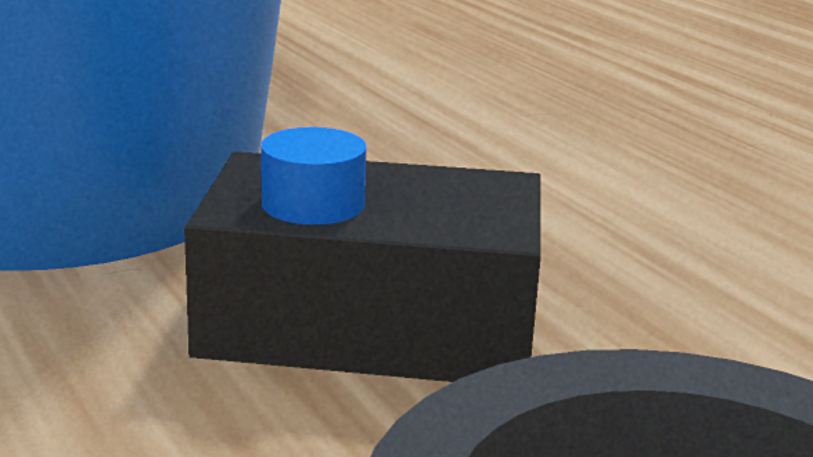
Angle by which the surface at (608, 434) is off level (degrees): 90
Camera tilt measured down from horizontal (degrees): 24
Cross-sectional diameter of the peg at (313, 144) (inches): 0.9
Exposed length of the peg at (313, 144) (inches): 0.5
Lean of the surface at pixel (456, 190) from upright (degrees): 90
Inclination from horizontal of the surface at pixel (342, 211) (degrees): 90
